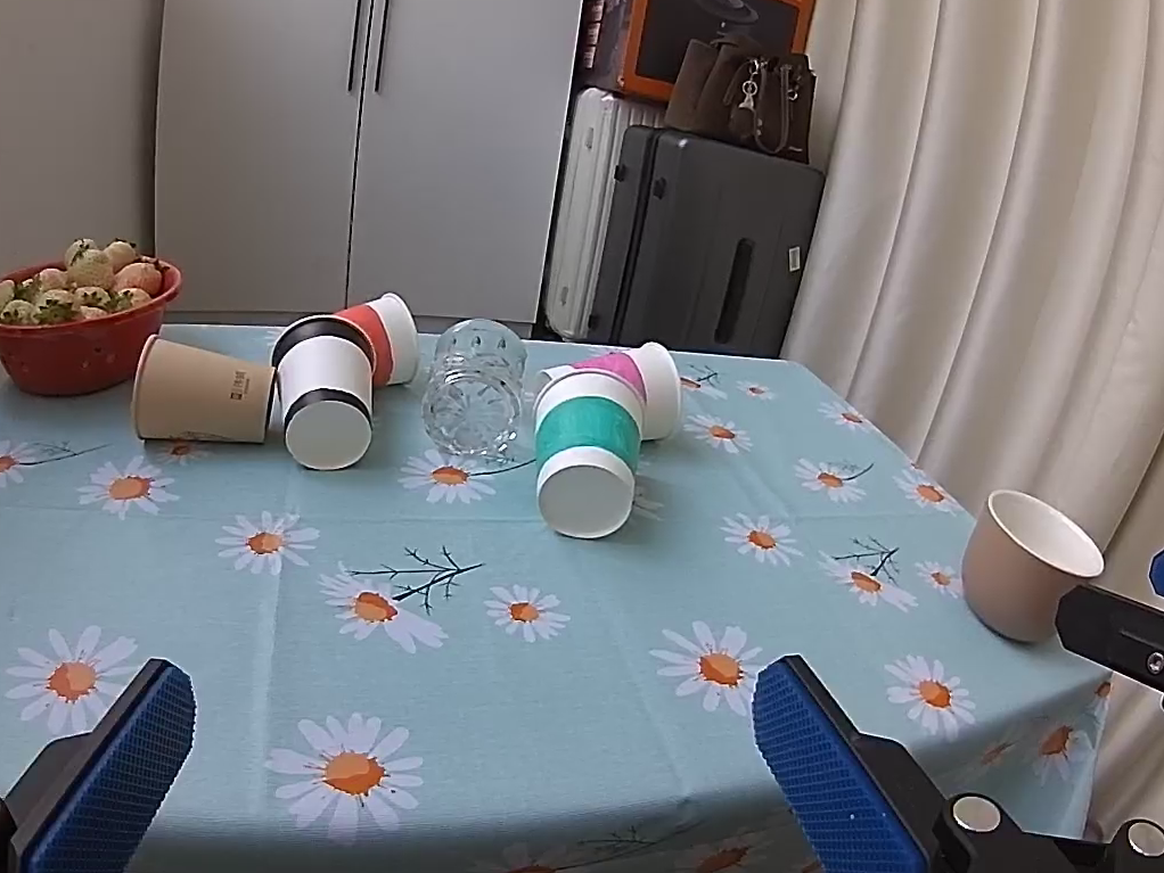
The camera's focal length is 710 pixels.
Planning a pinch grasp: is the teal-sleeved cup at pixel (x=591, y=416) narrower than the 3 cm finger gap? no
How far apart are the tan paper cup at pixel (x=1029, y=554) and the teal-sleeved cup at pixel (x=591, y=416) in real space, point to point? 28.8 cm
